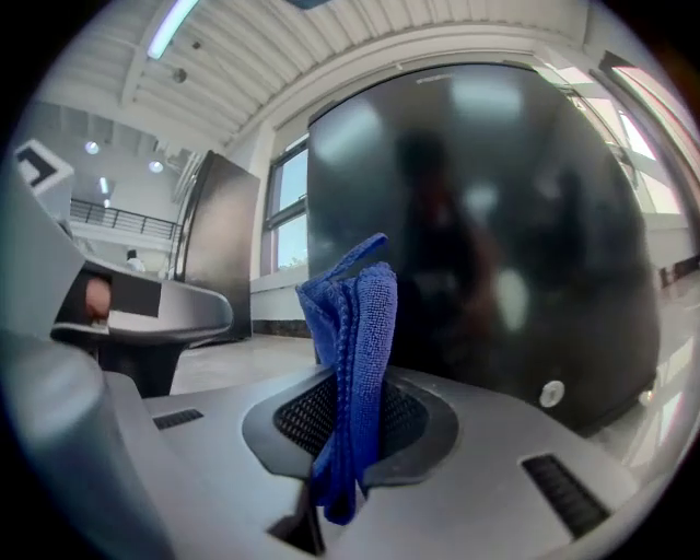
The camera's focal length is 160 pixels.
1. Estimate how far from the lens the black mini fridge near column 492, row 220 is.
9.7 centimetres
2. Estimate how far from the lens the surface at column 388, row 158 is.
13.7 centimetres
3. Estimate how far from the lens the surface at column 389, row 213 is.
13.5 centimetres
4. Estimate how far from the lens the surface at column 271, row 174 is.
160.4 centimetres
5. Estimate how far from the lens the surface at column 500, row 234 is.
9.4 centimetres
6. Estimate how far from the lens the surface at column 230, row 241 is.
76.7 centimetres
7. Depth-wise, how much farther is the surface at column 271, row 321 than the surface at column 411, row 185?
84.9 centimetres
